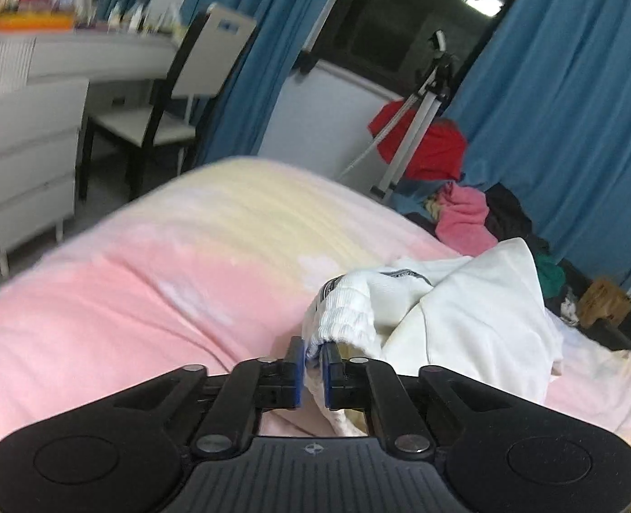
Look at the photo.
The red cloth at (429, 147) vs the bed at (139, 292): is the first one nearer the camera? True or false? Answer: false
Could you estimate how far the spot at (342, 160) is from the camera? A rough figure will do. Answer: about 1.8 metres
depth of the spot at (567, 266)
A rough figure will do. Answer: about 1.6 metres
